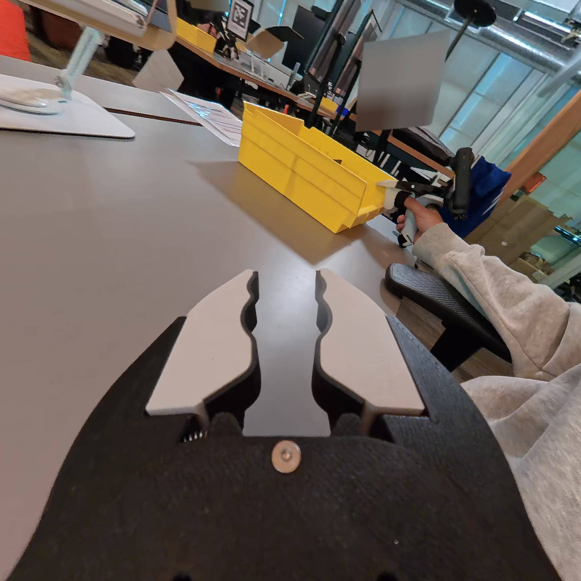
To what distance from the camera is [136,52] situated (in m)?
3.395

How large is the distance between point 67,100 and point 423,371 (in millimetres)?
578

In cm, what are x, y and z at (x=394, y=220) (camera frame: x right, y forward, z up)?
(81.1, 189.7, 54.8)

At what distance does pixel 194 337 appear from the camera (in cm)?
8.4

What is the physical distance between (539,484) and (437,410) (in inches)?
6.79

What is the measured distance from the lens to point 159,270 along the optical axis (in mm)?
224

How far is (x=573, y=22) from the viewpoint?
3325mm

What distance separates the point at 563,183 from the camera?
4.153 meters

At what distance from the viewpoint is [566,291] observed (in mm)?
3532

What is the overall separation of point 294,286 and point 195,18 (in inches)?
126.66

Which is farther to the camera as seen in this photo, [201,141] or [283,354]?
[201,141]

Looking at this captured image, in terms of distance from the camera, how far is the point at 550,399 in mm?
197

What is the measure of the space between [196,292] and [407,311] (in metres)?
0.309

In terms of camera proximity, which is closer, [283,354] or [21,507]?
[21,507]

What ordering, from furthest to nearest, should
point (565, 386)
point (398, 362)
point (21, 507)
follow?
point (565, 386) → point (21, 507) → point (398, 362)

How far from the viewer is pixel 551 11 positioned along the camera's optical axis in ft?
10.537

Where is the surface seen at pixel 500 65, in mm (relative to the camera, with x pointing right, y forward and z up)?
(4120, 4785, 4423)

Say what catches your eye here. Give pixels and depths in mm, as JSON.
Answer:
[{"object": "table", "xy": [110, 235], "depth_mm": 230}, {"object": "yellow bin", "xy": [301, 175], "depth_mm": 439}]
